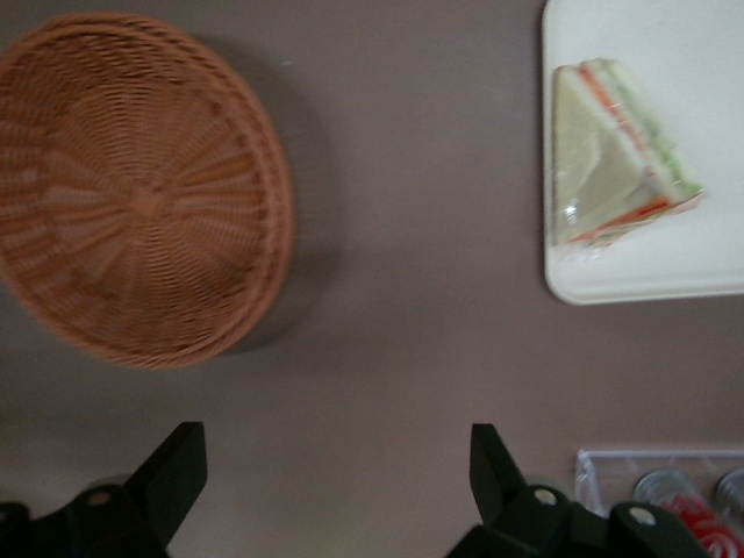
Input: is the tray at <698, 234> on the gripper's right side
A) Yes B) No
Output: A) Yes
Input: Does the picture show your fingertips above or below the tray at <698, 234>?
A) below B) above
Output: A) below
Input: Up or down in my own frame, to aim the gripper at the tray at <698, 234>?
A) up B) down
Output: A) up
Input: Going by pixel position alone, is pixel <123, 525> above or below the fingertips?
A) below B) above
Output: A) below
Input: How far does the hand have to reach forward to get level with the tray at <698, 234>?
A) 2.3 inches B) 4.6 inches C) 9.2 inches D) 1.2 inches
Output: C) 9.2 inches
